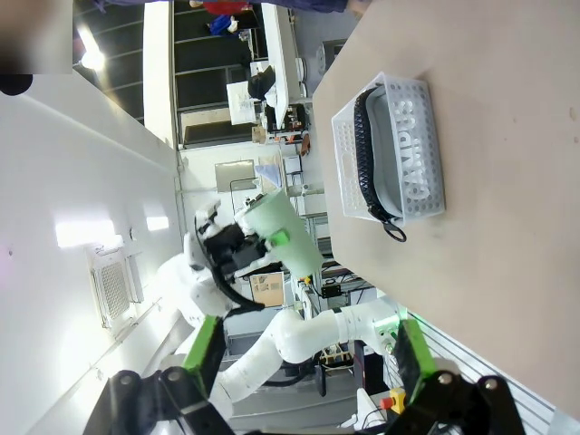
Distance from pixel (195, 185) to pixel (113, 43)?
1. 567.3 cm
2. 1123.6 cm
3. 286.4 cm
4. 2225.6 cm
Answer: 3.
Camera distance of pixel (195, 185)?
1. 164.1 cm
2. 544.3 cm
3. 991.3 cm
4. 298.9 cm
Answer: 2.
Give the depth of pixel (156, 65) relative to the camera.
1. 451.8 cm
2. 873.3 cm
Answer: 1.
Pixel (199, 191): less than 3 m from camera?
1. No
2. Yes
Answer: 1.
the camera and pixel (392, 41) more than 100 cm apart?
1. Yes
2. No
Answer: 2.
